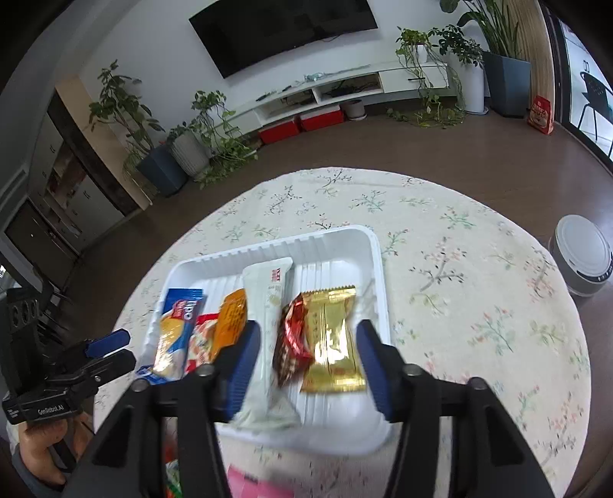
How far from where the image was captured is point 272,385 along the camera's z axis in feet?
0.516

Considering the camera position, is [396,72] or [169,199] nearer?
[396,72]

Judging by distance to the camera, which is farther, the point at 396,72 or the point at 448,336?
the point at 396,72

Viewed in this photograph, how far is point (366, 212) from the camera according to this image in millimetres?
271

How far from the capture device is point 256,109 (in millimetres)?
1523

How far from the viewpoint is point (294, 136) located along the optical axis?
5.816 ft

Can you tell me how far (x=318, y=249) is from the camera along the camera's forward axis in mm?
243

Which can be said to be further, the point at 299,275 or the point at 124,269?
the point at 124,269

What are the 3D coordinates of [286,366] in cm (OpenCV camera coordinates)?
(-1.6, 7.8, 17.0)

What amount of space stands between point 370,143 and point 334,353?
1.453 meters

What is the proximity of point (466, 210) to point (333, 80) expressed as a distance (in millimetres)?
1644

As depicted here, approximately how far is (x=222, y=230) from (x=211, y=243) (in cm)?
2.9

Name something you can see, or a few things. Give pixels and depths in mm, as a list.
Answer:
- white tray (377, 264): 189 mm
- dark red packet (293, 343): 172 mm
- white pouch (268, 307): 191 mm

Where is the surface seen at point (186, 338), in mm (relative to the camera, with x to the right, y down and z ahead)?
(-137, 82, 232)

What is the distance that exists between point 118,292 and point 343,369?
82.25 inches

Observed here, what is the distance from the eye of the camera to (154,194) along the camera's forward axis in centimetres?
232.5

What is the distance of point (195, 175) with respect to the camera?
1.941m

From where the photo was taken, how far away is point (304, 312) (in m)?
0.196
